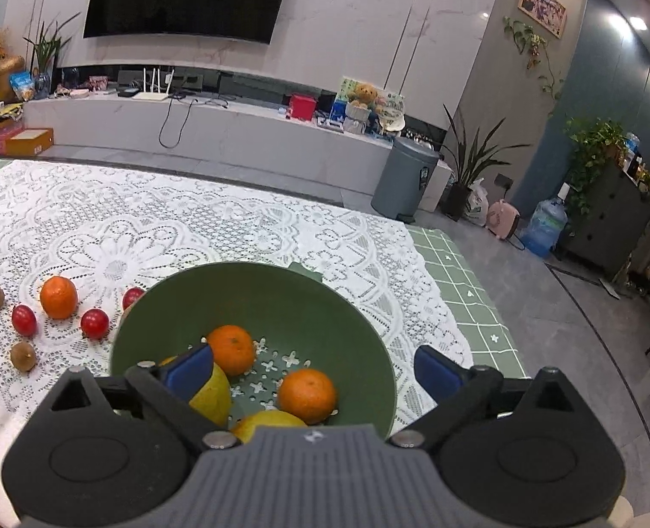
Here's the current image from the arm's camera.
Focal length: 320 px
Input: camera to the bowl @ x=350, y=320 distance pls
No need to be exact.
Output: 266 millimetres
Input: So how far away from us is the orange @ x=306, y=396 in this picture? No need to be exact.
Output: 236 millimetres
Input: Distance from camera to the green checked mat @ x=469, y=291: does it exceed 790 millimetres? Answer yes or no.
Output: no
